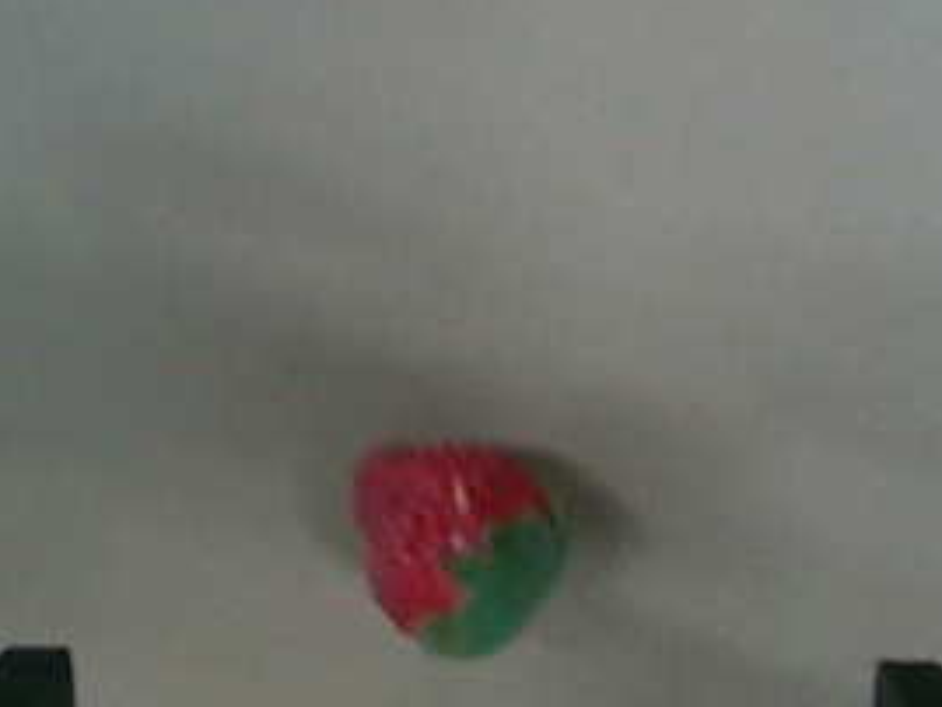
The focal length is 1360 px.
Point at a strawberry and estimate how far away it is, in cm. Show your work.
Location: (460, 523)
Edges: (460, 446), (460, 656)
Size in pixels = 656 - 446 = 210 px
Real size ≈ 3.1 cm
Distance = focal length * real size / size in pixels = 1360 * 3.1 / 210 = 20.1 cm
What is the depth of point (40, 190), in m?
0.221
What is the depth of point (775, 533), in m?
0.219
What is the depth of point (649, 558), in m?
0.222
